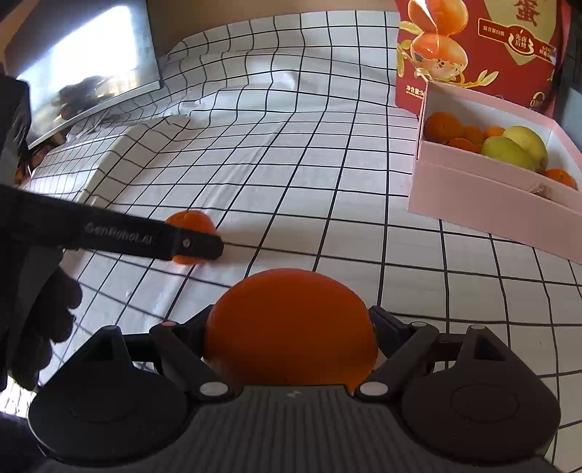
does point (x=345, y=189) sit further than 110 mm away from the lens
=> Yes
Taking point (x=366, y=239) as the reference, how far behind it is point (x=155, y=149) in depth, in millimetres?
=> 172
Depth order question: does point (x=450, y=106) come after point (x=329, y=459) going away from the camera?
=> Yes
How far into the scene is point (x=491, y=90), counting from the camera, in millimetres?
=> 237
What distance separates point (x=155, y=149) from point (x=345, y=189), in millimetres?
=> 314
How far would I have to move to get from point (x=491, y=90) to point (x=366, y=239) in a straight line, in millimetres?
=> 283
